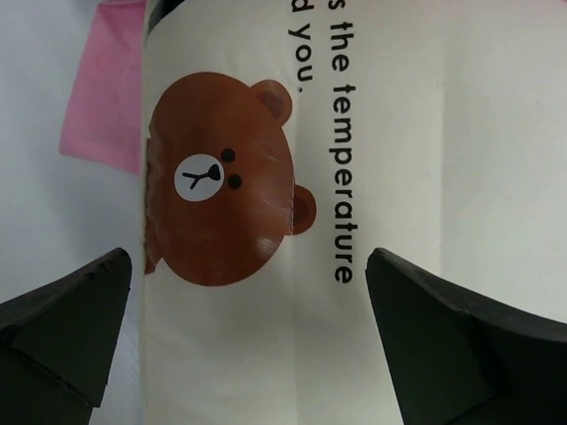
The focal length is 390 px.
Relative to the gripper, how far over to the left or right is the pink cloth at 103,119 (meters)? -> left 0.095 metres
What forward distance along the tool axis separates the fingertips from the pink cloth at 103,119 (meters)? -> approx. 0.127 metres
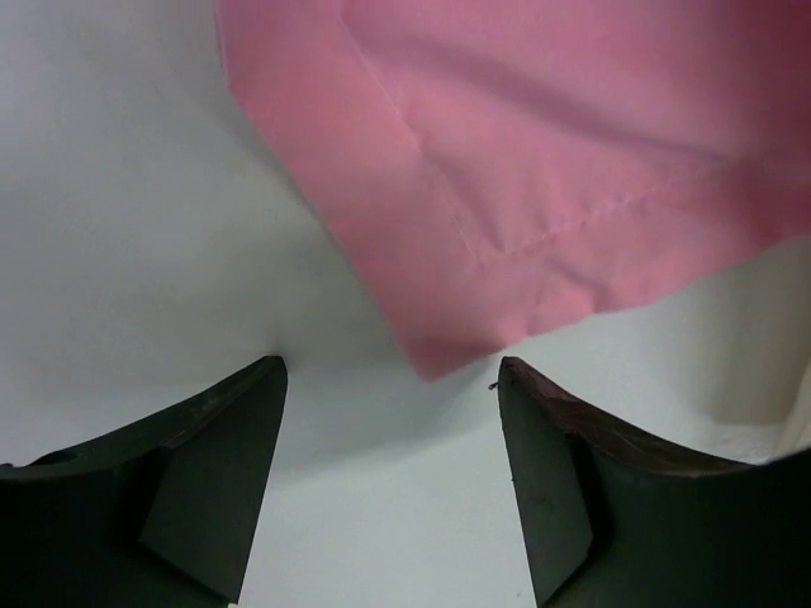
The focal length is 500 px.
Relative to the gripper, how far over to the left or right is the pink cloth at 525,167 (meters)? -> right 0.035 metres
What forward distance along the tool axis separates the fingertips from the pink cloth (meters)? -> approx. 0.024 metres
